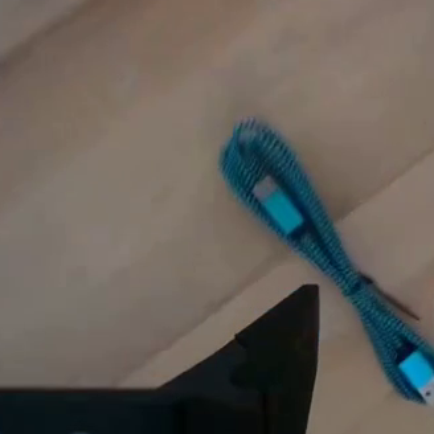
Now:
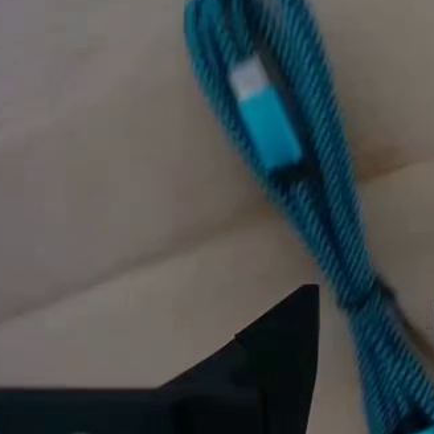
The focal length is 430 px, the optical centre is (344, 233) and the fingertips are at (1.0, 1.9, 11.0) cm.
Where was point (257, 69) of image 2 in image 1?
[268, 183]
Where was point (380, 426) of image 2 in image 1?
[387, 361]
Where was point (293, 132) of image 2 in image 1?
[295, 210]
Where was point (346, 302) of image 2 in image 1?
[347, 292]
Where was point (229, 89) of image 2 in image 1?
[255, 197]
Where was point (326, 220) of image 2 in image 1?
[325, 251]
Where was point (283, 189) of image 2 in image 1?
[297, 241]
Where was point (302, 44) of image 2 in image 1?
[287, 162]
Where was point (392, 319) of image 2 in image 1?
[375, 295]
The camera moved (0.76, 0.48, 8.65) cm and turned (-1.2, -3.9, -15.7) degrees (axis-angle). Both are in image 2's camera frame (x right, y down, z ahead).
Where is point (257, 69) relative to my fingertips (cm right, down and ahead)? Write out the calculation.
Same point in image 1: (268, 183)
Lens distortion: small
Corrected for the turn = (268, 183) rotated by (1.2, 3.9, 15.7) degrees = (315, 160)
Parallax in y = 160 - 69 = 91 px
Pixels from centre = 160 - 233 = -73 px
Depth = (focal length · move down - pixels from centre · move ahead) / parallax = (430 · 0.48 - (-73) · 8.65) / 91 = (206.4 - (-631.45)) / 91 = 837.85 / 91 = 9.2 cm
Right of the camera = (x - centre x) · depth / focal length = (257 - 344) · 9.2 / 430 = -1.9 cm
Down from the camera = (y - centre y) · depth / focal length = (69 - 233) · 9.2 / 430 = -3.5 cm
Offset = (right, down, depth) - fingertips = (-1.9, -3.5, 9.2) - (1.0, 1.9, 11.0) = (-2.9, -5.4, -1.8) cm
Between the fingers? no
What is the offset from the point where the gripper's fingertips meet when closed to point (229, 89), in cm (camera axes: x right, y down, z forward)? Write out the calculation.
Same point in image 1: (255, 197)
Lens distortion: small
Corrected for the turn = (255, 197) rotated by (1.2, 3.9, 15.7) degrees = (299, 170)
Parallax in y = 170 - 89 = 81 px
Pixels from centre = 170 - 233 = -63 px
Depth = (focal length · move down - pixels from centre · move ahead) / parallax = (430 · 0.48 - (-63) · 8.65) / 81 = (206.4 - (-544.95)) / 81 = 751.35 / 81 = 9.3 cm
Right of the camera = (x - centre x) · depth / focal length = (229 - 344) · 9.3 / 430 = -2.5 cm
Down from the camera = (y - centre y) · depth / focal length = (89 - 233) · 9.3 / 430 = -3.1 cm
Offset = (right, down, depth) - fingertips = (-2.5, -3.1, 9.3) - (1.0, 1.9, 11.0) = (-3.5, -5.0, -1.7) cm
Between the fingers? no
